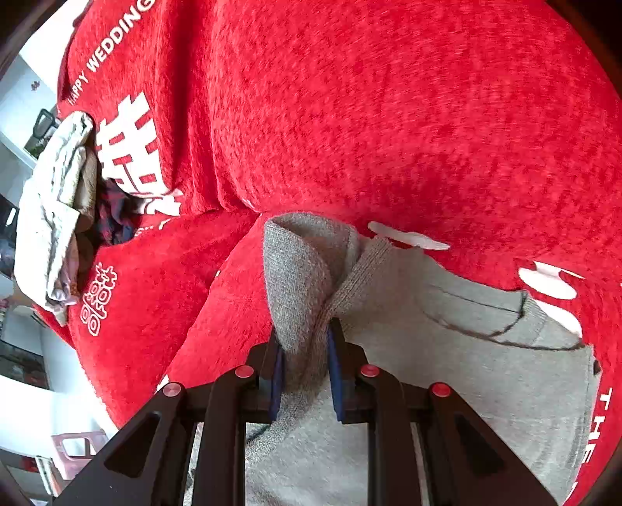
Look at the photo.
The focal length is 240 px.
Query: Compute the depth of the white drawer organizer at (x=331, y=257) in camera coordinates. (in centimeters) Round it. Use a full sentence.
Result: I can't spot any white drawer organizer.
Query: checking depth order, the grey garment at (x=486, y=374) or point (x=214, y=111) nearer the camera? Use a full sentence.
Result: Checking the grey garment at (x=486, y=374) against point (x=214, y=111), the one with less depth is the grey garment at (x=486, y=374).
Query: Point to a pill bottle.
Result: There isn't a pill bottle in this view.
